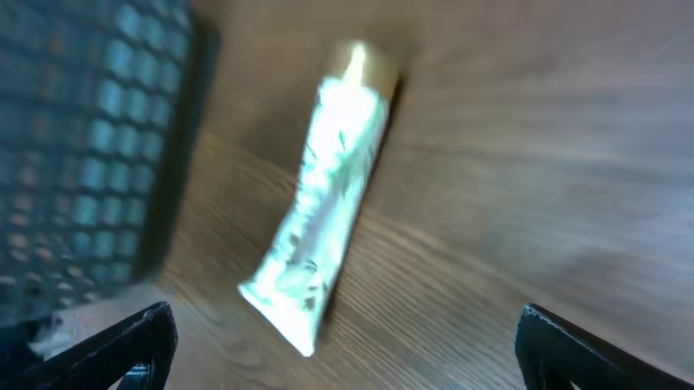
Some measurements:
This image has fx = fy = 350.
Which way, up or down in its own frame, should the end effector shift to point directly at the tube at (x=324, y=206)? It's down in the gripper's frame.
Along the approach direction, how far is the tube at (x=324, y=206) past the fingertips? Roughly 5.6 inches.
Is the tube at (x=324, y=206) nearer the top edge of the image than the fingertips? Yes.
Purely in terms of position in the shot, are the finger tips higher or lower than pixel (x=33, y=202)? In the shot, the finger tips appear lower than pixel (x=33, y=202).
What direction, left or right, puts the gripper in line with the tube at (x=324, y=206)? For the tube at (x=324, y=206), it's left.
